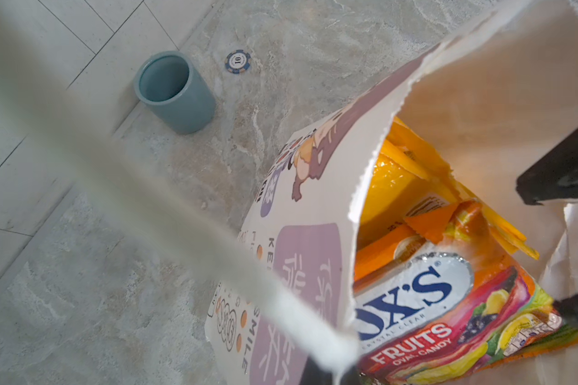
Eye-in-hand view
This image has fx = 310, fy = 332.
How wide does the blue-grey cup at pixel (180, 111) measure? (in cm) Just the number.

7.2

